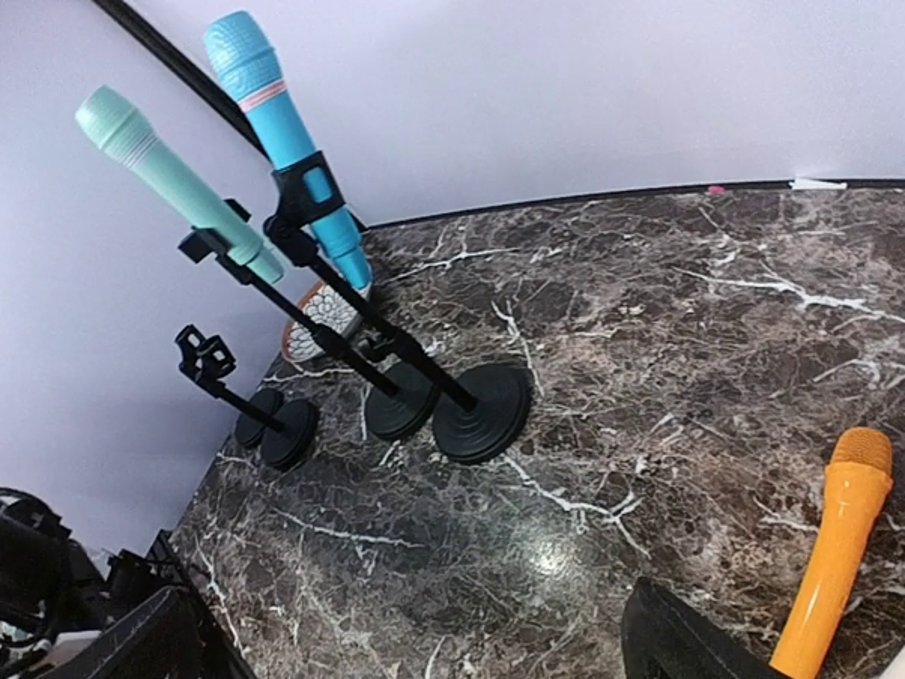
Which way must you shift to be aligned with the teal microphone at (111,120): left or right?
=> Left.
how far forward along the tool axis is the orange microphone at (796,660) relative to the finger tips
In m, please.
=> 0.049m.
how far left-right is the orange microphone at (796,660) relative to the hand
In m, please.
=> 0.223m right.
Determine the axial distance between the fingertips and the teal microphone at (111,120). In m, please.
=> 0.305m.
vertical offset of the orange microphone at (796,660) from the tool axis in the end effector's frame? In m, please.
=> 0.158m down.
